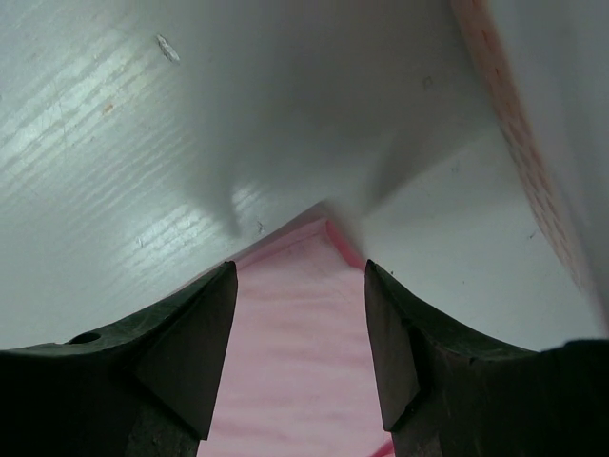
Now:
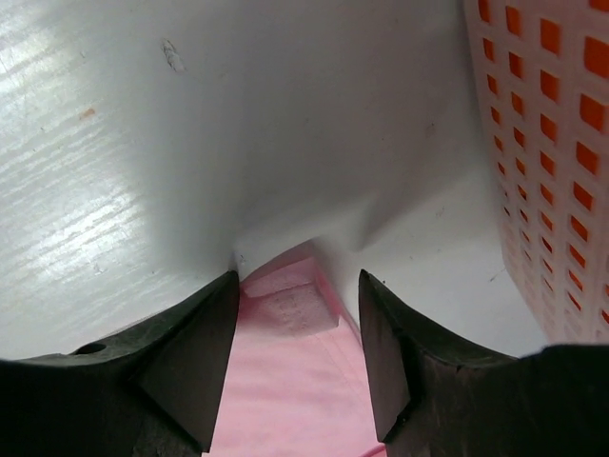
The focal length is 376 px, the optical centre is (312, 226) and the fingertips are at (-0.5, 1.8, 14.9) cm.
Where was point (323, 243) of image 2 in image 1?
[334, 205]
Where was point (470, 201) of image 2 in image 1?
[486, 156]
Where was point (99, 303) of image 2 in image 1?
[143, 273]
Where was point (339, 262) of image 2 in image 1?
[352, 222]
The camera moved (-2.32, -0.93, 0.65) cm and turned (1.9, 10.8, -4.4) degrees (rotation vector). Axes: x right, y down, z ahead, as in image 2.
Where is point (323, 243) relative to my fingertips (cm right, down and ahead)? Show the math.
Same point in image 1: (334, 205)
Lens distortion: small
Corrected for the turn = (334, 205) rotated by (-1.9, -10.8, 4.4) degrees = (264, 216)
Shift in x = 264 - 323 = -59 px
Pixels from centre = 264 - 312 = -48 px
Depth = (focal length × move right - pixels from centre × move ahead) / shift = (376 × (-2.32) - (-48) × 0.65) / (-59) = (-872.32 - (-31.2)) / (-59) = -841.12 / (-59) = 14.3 cm
Right of the camera = (x - centre x) × depth / focal length = (323 - 312) × 14.3 / 376 = 0.4 cm
Down from the camera = (y - centre y) × depth / focal length = (243 - 226) × 14.3 / 376 = 0.6 cm
From the fingertips = (right, down, depth) - fingertips = (0.4, 0.6, 14.3) - (-0.5, 1.8, 14.9) = (0.9, -1.2, -0.6) cm
Between the fingers? maybe
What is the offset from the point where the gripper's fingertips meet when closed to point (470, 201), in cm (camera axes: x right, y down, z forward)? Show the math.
Same point in image 1: (486, 156)
Lens distortion: small
Corrected for the turn = (486, 156) rotated by (-1.9, -10.8, 4.4) degrees = (409, 183)
Shift in x = 409 - 470 = -61 px
Pixels from centre = 409 - 312 = 97 px
Depth = (focal length × move right - pixels from centre × move ahead) / shift = (376 × (-2.32) - 97 × 0.65) / (-61) = (-872.32 - 63.05) / (-61) = -935.37 / (-61) = 15.3 cm
Right of the camera = (x - centre x) × depth / focal length = (470 - 312) × 15.3 / 376 = 6.4 cm
Down from the camera = (y - centre y) × depth / focal length = (201 - 226) × 15.3 / 376 = -1.0 cm
From the fingertips = (right, down, depth) - fingertips = (6.4, -1.0, 15.3) - (-0.5, 1.8, 14.9) = (6.9, -2.8, 0.4) cm
Between the fingers? no
